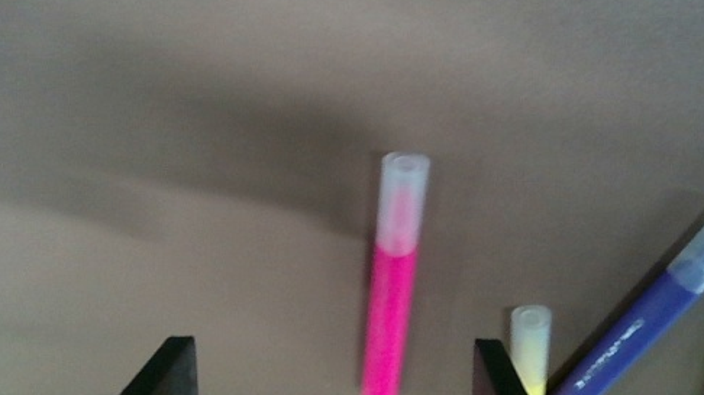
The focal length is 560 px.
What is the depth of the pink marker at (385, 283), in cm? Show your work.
True span ≈ 1.7 cm
Edges: (369, 282), (414, 287)
Apparent span = √((414 − 369)² + (287 − 282)²) = 45 px
Distance from the camera = focal length × true span / apparent span = 560 × 1.7 / 45 = 21.2 cm
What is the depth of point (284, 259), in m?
0.213
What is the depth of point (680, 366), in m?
0.244
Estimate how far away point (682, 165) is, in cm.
18.9
